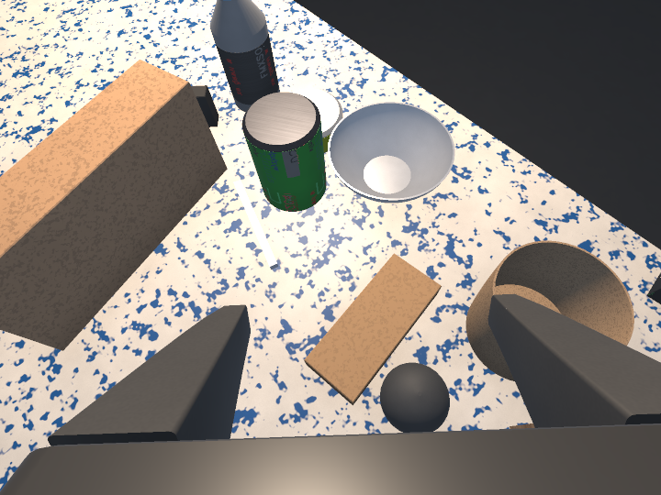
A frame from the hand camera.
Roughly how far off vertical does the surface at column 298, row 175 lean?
0°

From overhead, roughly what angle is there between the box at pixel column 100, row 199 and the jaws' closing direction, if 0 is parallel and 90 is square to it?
56°

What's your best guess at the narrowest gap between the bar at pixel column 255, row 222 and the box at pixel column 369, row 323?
9cm

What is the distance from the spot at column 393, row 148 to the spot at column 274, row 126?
17cm

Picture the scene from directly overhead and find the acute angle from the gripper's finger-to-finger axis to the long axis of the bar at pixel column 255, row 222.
67°

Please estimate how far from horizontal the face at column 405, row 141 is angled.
44°

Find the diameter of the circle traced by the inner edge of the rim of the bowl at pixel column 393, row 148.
13cm

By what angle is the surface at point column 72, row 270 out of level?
90°

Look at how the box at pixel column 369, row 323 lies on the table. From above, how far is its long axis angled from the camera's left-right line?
50°

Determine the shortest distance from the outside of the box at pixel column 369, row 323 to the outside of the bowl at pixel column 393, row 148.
5cm

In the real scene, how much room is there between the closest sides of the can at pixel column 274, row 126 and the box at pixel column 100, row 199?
5cm

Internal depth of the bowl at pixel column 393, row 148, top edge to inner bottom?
5cm

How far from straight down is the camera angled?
27°

